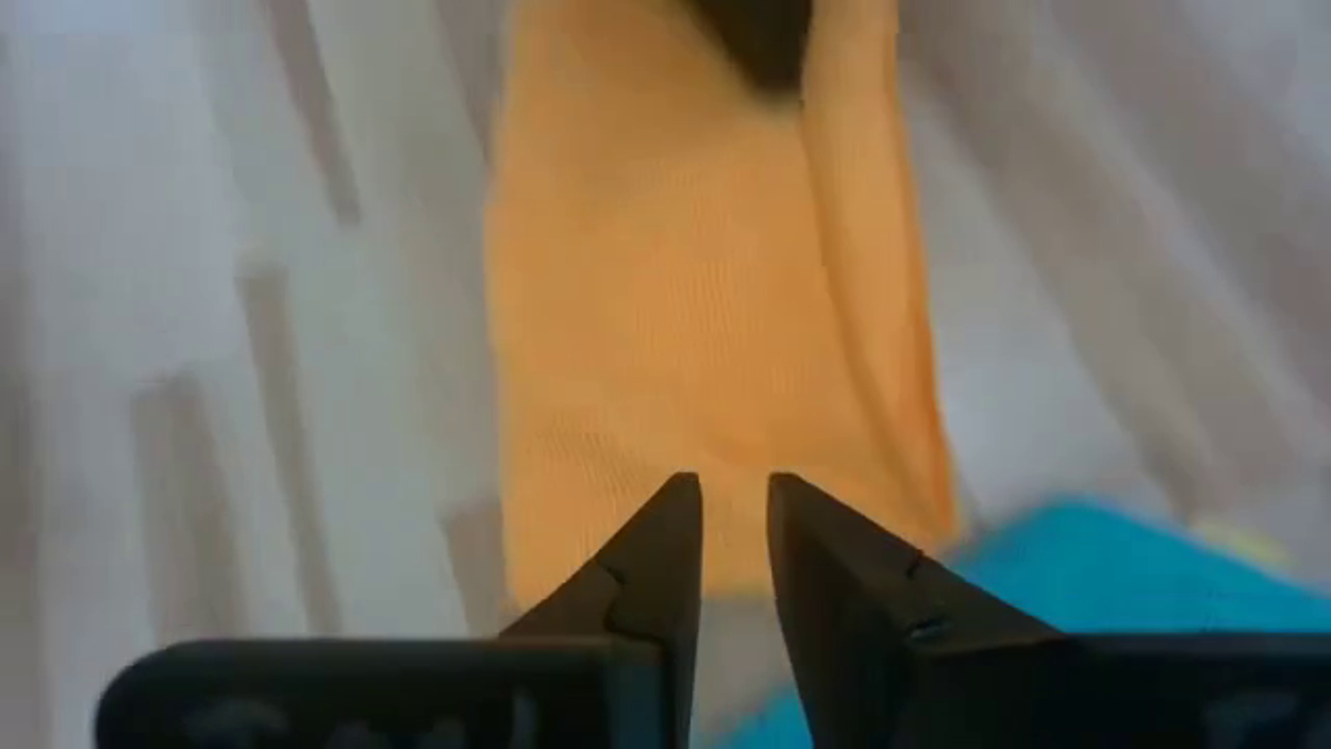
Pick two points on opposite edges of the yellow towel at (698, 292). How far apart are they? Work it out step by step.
Real size ≈ 12.1 cm
Edge pixels: (492, 306), (921, 277)
Size in the image = √((921 - 492)² + (306 - 277)²) = 430 px
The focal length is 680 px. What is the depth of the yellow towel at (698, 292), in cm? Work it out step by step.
Distance = focal length × real size / size in the image = 680 × 12.1 / 430 = 19.1 cm
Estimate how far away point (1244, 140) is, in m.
0.189
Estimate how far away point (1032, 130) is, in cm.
19.8
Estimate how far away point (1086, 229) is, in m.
0.187
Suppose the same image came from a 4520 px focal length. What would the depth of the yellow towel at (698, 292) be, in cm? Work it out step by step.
Distance = focal length × real size / size in the image = 4520 × 12.1 / 430 = 127.2 cm
